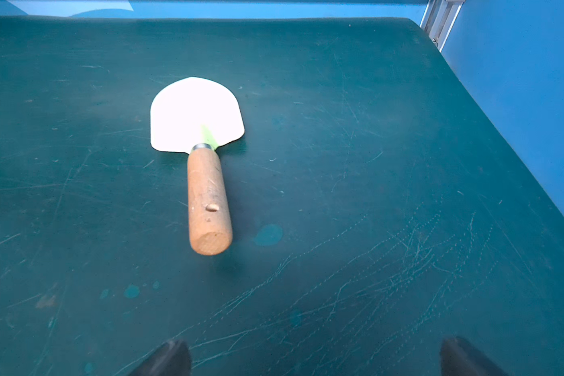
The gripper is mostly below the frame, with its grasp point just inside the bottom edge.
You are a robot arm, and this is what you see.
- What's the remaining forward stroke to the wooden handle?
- About 9.3 cm
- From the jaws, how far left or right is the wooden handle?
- 6.4 cm left
